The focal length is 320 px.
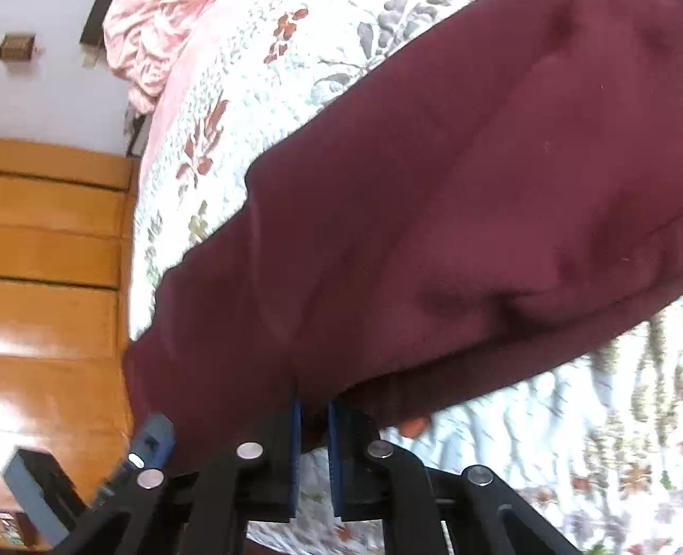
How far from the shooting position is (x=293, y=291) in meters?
0.14

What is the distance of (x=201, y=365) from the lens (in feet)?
0.71

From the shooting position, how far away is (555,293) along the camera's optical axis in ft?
0.27

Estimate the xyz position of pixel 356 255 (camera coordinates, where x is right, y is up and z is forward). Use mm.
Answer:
(6, 8, 123)

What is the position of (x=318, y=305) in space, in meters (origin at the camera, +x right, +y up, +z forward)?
(-0.009, -0.012, 0.132)

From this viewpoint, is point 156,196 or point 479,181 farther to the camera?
point 156,196

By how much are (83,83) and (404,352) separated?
231.1cm

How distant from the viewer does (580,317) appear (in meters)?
0.08

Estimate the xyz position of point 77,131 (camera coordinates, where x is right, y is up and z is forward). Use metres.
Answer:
(-1.780, 1.079, 1.513)

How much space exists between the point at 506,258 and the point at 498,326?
0.073 feet

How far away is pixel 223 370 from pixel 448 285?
0.16m

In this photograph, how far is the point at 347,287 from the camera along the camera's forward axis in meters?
0.12

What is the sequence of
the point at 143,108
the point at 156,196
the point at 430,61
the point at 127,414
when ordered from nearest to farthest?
1. the point at 430,61
2. the point at 156,196
3. the point at 143,108
4. the point at 127,414

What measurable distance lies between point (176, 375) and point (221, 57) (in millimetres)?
471

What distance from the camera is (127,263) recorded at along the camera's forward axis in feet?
5.24

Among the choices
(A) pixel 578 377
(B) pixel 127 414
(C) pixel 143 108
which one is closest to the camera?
(A) pixel 578 377

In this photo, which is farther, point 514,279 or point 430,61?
point 430,61

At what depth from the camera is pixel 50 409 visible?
3.195 feet

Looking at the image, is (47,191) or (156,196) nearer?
(156,196)

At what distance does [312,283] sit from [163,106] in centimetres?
100.2

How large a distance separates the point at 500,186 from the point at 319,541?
8.07 inches

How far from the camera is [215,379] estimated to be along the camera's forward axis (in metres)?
0.20

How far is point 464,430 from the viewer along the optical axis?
108mm
